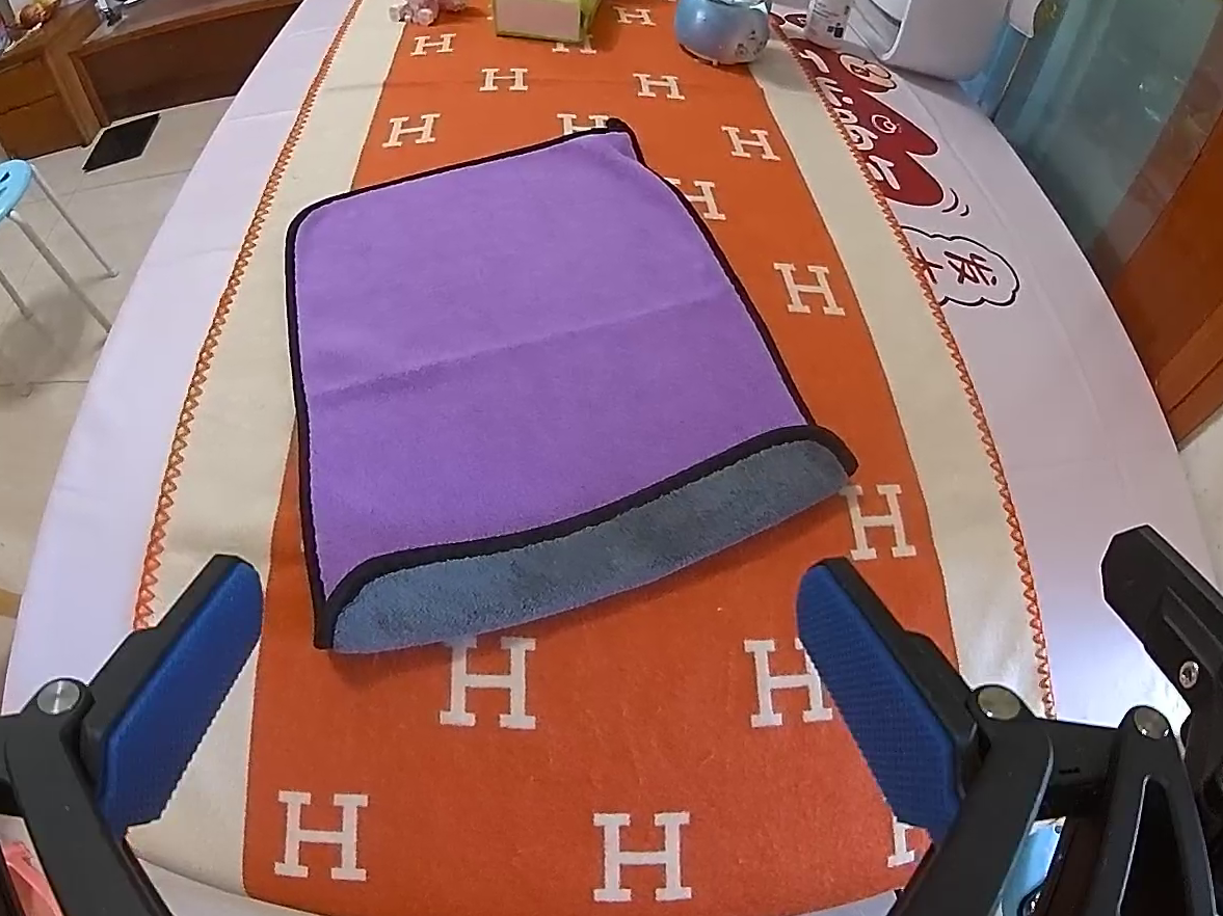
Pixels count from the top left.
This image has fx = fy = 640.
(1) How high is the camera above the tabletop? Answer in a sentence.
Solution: The camera is at 31.6 centimetres.
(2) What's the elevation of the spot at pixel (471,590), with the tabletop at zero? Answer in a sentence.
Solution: It's 2.0 centimetres up.
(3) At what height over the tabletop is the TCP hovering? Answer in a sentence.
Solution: I'd estimate 18.9 centimetres.
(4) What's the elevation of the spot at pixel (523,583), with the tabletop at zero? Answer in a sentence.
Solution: It's 1.5 centimetres up.
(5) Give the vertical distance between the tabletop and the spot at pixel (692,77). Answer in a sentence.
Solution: It's 0.0 centimetres up.
